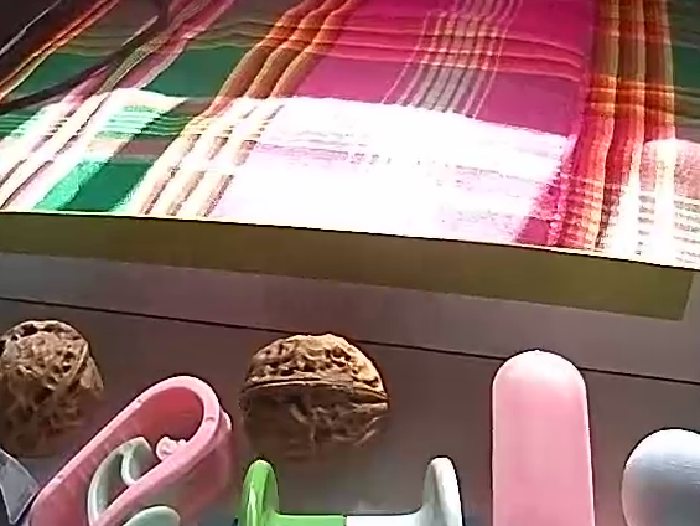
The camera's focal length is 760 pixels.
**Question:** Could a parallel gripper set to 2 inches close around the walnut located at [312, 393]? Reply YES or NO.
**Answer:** YES

